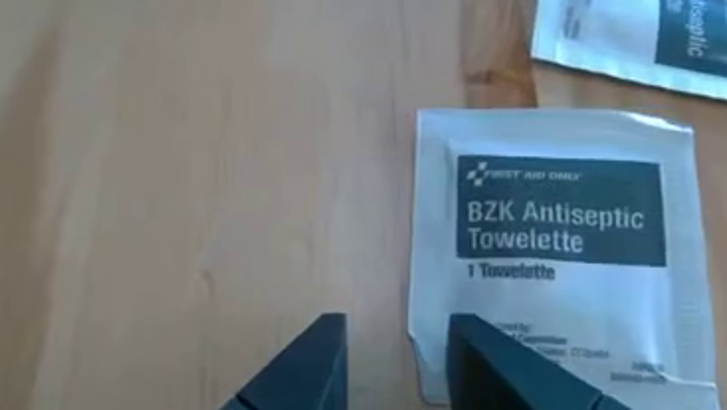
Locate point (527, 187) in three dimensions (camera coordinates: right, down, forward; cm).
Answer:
(3.0, -0.3, 11.8)

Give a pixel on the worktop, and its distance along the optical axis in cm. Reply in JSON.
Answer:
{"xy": [58, 131], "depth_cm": 11.8}

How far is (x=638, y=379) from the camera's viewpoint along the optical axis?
10.5cm

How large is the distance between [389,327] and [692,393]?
0.166 feet

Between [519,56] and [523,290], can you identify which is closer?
[523,290]

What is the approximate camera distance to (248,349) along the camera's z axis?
10.9 cm

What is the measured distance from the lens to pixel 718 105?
13.1cm

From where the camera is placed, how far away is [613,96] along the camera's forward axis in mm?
130

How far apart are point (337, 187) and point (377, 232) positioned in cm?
1.1

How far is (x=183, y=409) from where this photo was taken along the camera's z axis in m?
0.104

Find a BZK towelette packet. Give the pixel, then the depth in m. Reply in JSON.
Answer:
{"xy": [565, 254], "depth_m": 0.113}

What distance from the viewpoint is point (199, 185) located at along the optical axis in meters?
0.116

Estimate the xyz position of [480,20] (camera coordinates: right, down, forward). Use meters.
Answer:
(0.024, -0.038, 0.136)

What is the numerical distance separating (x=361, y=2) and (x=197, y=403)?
85mm

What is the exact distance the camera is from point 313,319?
113mm

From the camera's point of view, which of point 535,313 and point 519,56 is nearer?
point 535,313

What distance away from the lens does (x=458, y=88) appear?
128 mm

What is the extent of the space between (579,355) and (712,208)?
40mm

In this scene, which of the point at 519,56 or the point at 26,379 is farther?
the point at 519,56
